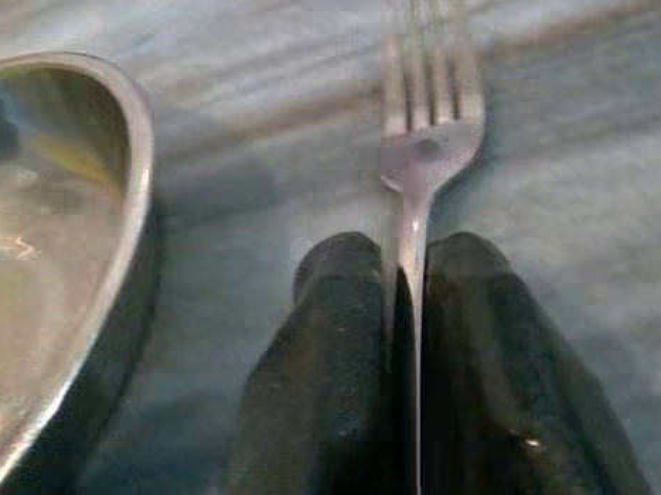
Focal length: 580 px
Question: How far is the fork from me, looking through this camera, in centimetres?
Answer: approx. 12.1 cm

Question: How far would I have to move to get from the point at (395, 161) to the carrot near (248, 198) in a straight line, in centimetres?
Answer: no carrot in this image

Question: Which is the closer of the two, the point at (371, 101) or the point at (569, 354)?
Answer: the point at (569, 354)

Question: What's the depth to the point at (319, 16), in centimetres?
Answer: approx. 17.4 cm

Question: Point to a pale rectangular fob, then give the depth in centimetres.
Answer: pale rectangular fob not found

